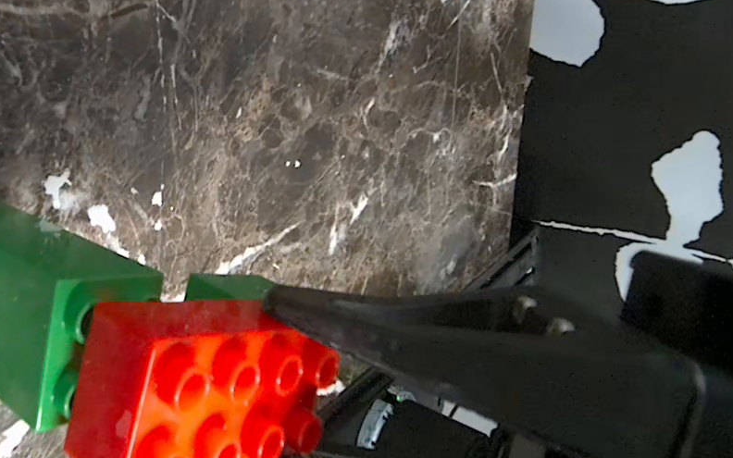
Depth of the spot at x=286, y=362 from the viewer? (in cm) -> The camera is 13.1 centimeters from the spot at x=286, y=362.
Can you tell if the spot at x=104, y=93 is more than 32 centimeters away from the camera? -> No
which one closer to camera, the spot at x=543, y=9 or the spot at x=568, y=377? -> The spot at x=568, y=377, by the look of it.
Order the spot at x=470, y=59 and the spot at x=612, y=95 by distance to the camera: which is closest? -> The spot at x=470, y=59.
What's the distance to the spot at x=351, y=242 from the camera position? (in cm) -> Approximately 38.4 centimeters.
What is the Euclidean distance between the spot at x=612, y=95 and the spot at x=543, y=9? (in cm) -> Roughly 8.9 centimeters in a straight line.
I want to know how far the spot at x=470, y=59 is from the spot at x=286, y=362. (in cm) -> I get 38.0 centimeters.
